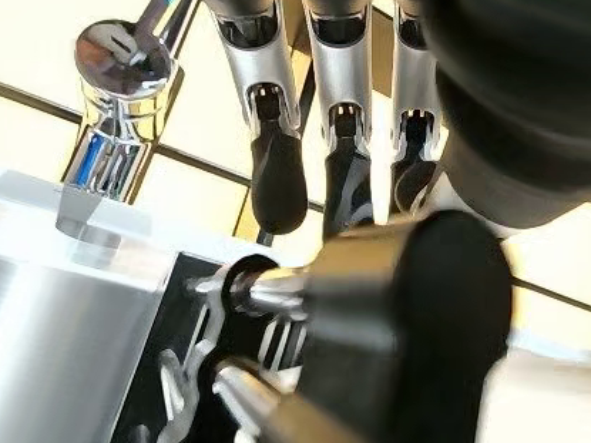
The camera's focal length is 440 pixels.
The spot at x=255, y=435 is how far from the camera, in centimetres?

6.7 cm

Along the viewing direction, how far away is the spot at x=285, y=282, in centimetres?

9.3 cm

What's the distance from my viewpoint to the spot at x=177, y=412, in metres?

0.123 m

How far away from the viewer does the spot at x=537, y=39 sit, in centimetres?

5.1 cm

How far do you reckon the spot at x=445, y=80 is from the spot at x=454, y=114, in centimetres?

0.6 cm

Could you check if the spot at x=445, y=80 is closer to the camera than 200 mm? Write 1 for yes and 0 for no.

1

